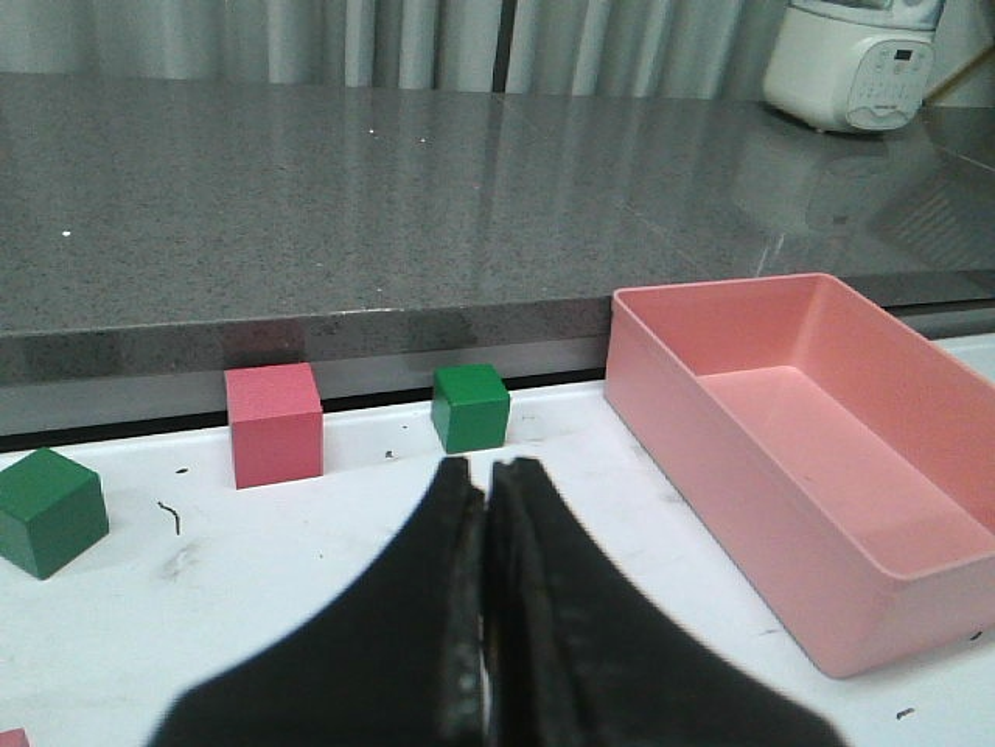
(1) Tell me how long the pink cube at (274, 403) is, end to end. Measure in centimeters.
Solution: 8.3cm
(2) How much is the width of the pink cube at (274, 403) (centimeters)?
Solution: 5.8cm
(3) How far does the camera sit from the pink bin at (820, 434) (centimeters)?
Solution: 67.1cm
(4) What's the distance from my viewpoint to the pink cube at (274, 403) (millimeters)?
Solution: 523mm
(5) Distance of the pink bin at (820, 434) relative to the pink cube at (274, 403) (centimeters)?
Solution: 46.1cm
